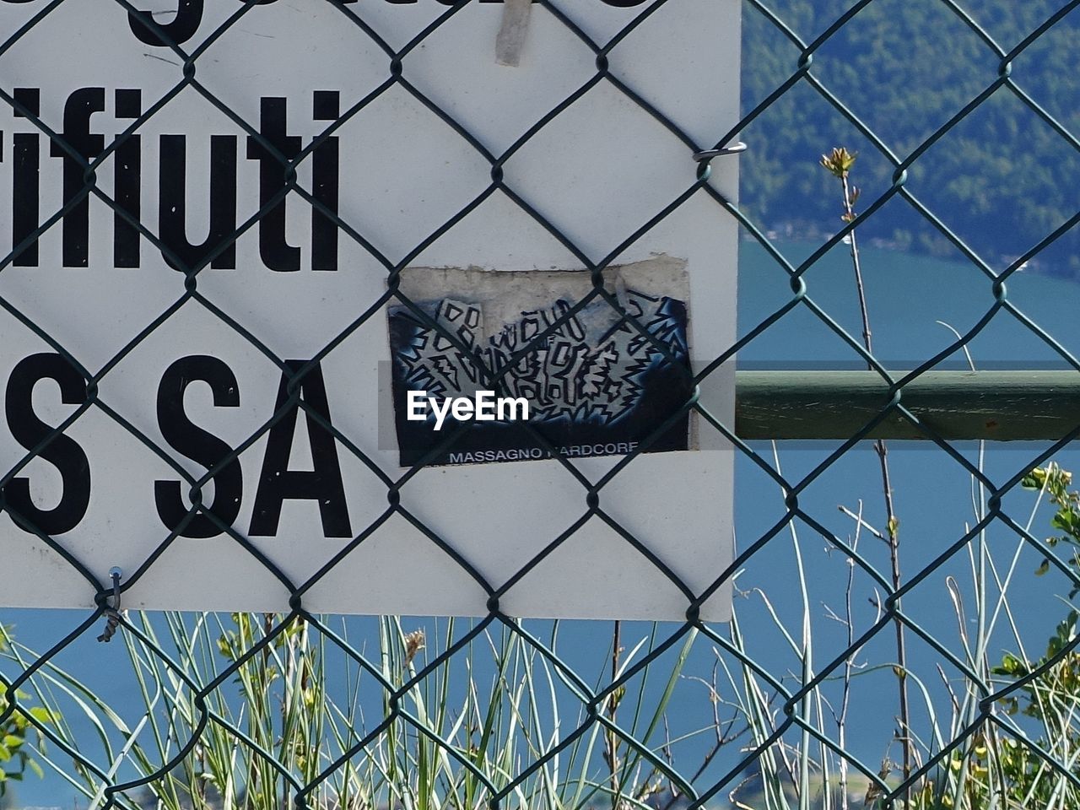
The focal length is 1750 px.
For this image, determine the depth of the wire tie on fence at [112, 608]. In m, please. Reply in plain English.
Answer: Seen from the camera, the wire tie on fence at [112, 608] lies at a depth of 0.588 m.
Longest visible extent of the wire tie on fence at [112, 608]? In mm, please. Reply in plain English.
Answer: Tip to tip, the wire tie on fence at [112, 608] measures about 25 mm.
